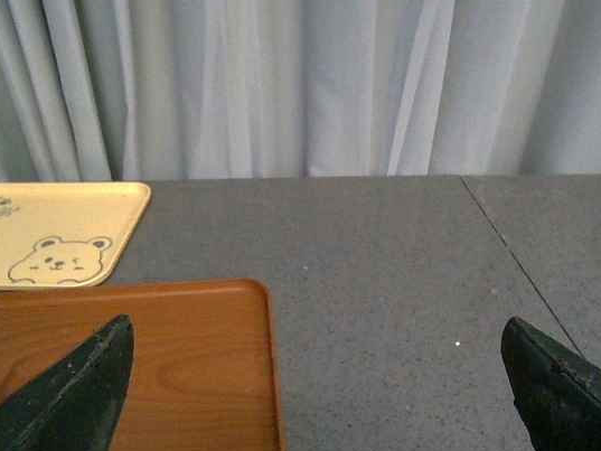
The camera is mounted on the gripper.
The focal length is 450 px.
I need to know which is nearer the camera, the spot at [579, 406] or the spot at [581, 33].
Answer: spot at [579, 406]
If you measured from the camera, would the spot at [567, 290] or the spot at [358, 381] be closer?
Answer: spot at [358, 381]
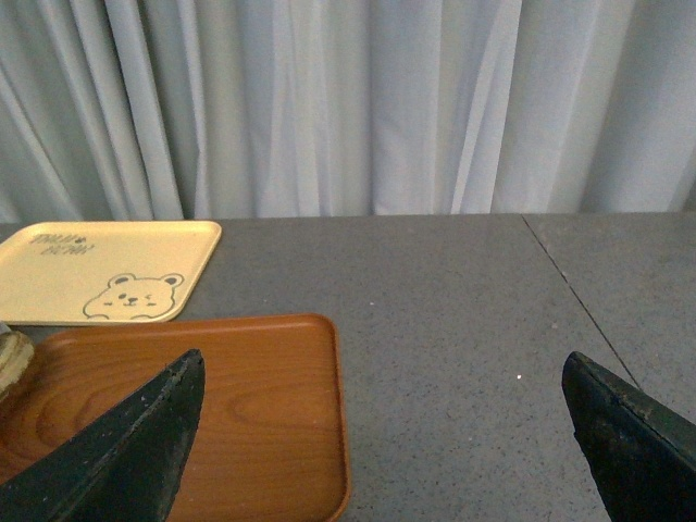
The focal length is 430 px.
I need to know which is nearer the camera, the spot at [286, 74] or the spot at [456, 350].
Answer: spot at [456, 350]
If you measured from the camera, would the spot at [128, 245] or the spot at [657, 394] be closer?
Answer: spot at [657, 394]
